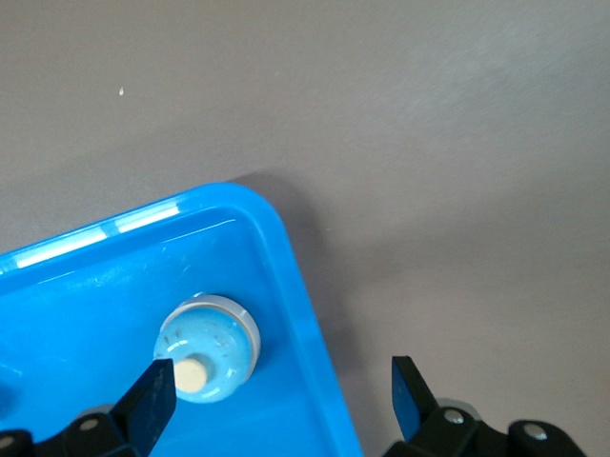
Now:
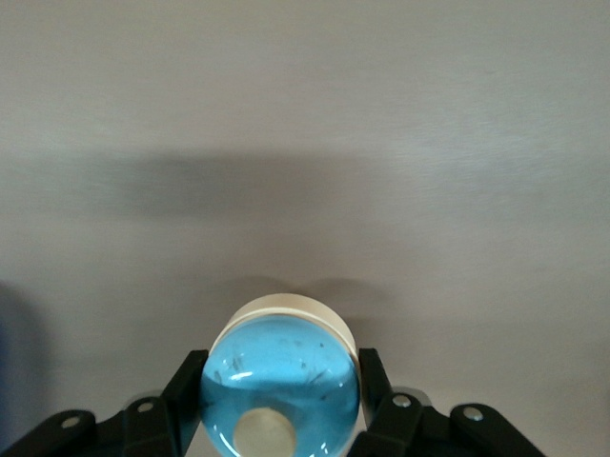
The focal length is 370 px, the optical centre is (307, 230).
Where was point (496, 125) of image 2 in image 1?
out of view
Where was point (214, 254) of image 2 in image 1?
[429, 69]
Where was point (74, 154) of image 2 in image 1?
[289, 39]
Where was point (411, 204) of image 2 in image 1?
out of view
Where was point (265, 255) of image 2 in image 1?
[471, 51]
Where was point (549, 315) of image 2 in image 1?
out of view
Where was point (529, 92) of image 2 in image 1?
out of view
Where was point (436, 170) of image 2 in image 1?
out of view
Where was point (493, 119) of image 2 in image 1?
out of view
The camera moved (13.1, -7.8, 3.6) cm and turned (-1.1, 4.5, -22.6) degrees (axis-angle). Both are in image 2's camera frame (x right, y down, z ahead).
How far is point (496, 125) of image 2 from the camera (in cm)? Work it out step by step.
Same point in image 1: out of view, so can't triangulate
Estimated depth ≈ 16.4 cm
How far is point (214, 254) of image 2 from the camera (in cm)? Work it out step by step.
Same point in image 1: (429, 69)
Lens distortion: small
Corrected for the turn = (429, 69) rotated by (1.1, -4.5, 22.6) degrees = (451, 118)
Shift in x = 451 - 214 = 237 px
Pixels from centre = 451 - 307 = 144 px
Depth = (focal length * move right - pixels from centre * move ahead) / shift = (370 * 13.1 - 144 * 3.6) / 237 = (4847 - 518.4) / 237 = 4328.6 / 237 = 18.3 cm
